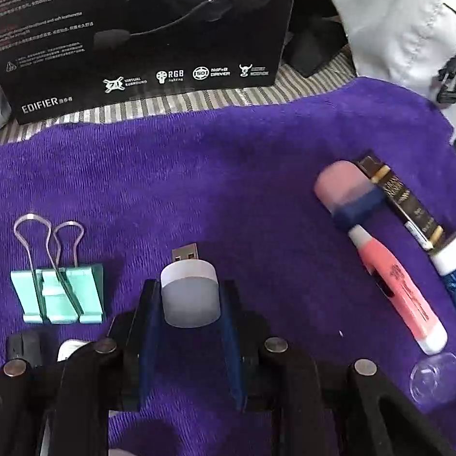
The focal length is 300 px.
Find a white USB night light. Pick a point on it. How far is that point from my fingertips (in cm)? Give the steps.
Where the fingertips would meet: pixel (188, 290), depth ≈ 13.1 cm
White USB night light: pixel (189, 292), depth ≈ 11.1 cm
Forward = object depth - fingertip depth = 11.1 - 13.1 = -2.0 cm
Right of the fingertips ≈ 0.0 cm
Down from the fingertips ≈ -0.4 cm
Distance = sqrt(forward^2 + right^2 + down^2) = sqrt((-2.0)^2 + 0.0^2 + (-0.4)^2) = 2.0 cm
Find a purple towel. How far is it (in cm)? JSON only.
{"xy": [218, 186], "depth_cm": 16.3}
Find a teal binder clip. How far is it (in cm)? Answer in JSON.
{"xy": [58, 295], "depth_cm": 11.9}
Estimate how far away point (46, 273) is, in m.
0.117
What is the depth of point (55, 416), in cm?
5.0
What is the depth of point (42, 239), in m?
0.146
